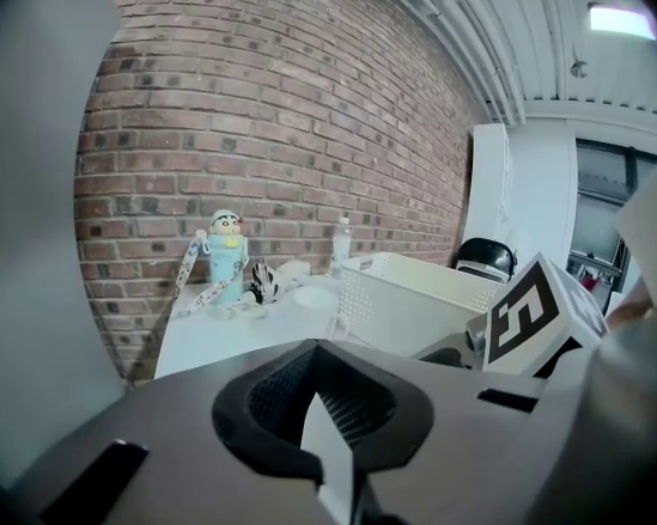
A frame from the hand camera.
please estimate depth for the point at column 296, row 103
about 444 millimetres

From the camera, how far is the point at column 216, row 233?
about 329 millimetres

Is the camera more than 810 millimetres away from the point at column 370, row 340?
no

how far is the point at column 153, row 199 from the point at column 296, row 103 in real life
about 505 millimetres

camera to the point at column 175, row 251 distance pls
about 398 millimetres

